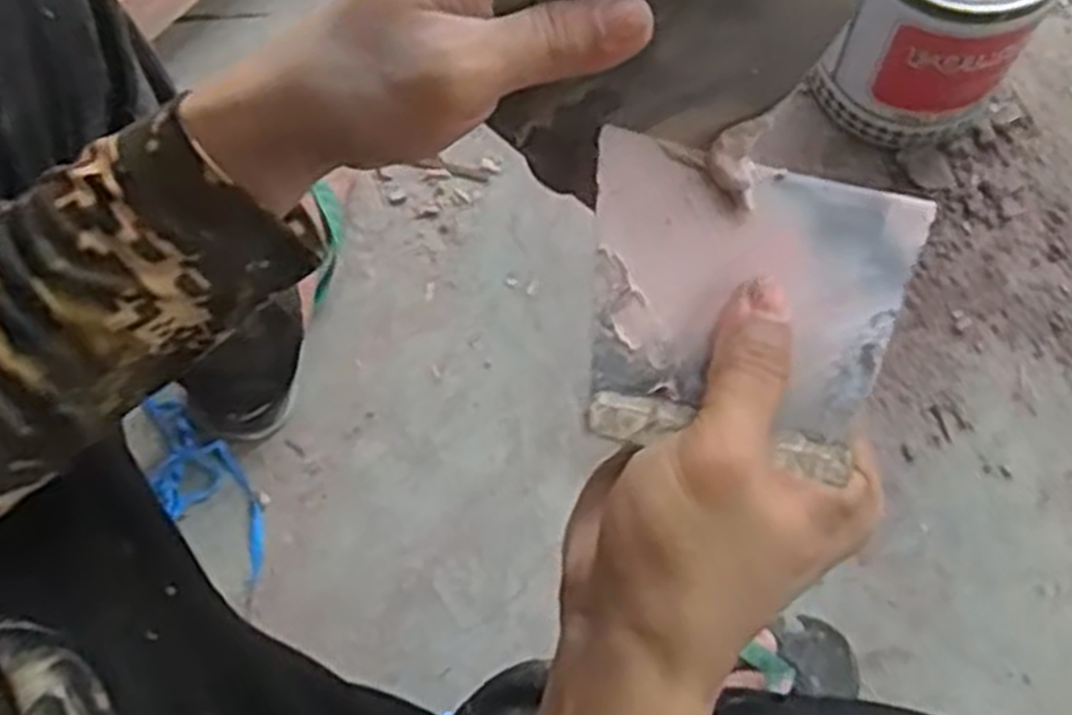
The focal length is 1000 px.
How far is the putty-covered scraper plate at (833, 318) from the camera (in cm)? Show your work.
Endpoints: (598, 161), (930, 235)
Real size ≈ 10.9 cm
Apparent size = √((930 - 598)² + (235 - 161)²) = 340 px
Distance from the camera = focal length · real size / apparent size = 1000 · 10.9 / 340 = 32.1 cm
